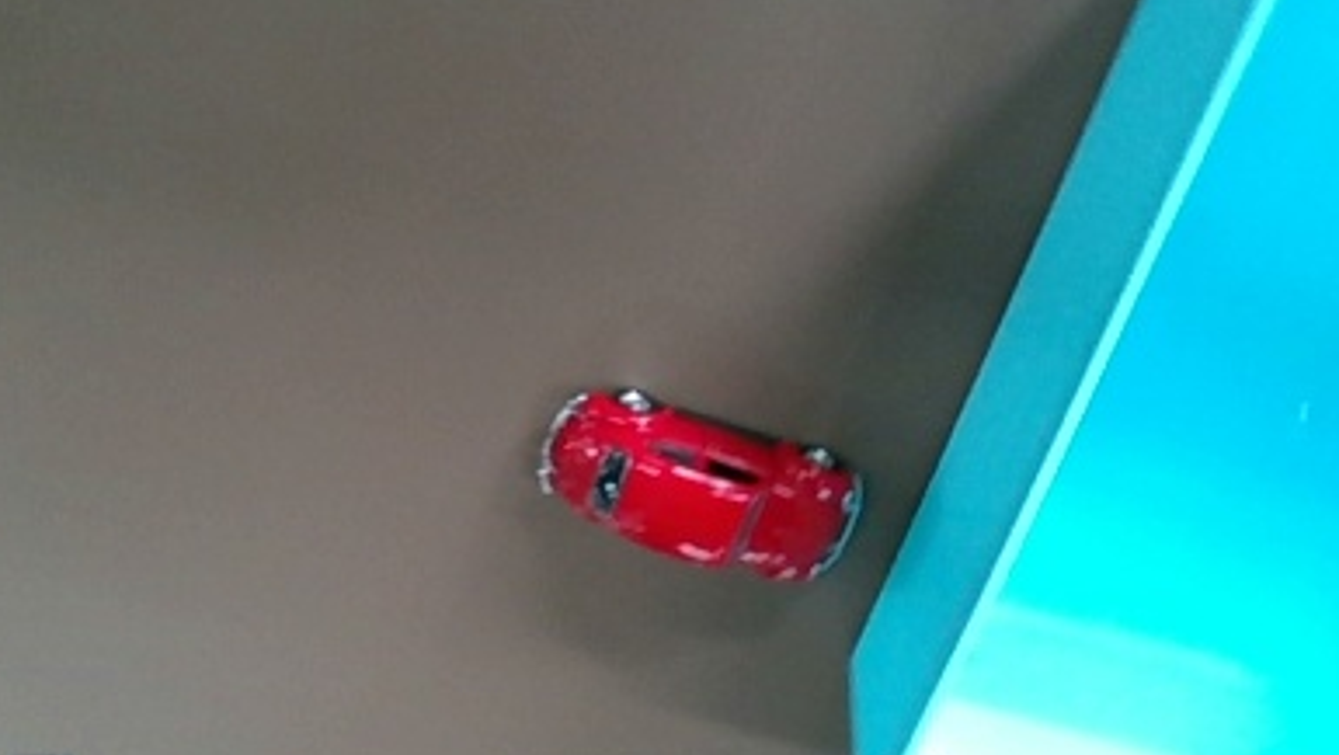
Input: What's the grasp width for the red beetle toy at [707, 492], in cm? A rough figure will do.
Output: The red beetle toy at [707, 492]: about 5 centimeters.
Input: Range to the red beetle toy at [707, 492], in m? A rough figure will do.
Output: 0.45 meters from the camera.
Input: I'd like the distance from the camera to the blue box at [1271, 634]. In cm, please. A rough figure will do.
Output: Roughly 49 centimeters from the viewpoint.
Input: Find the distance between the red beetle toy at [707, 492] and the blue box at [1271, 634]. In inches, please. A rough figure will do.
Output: Looks like 9 inches.
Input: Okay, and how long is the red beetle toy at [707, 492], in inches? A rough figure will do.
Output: 4 inches or so.
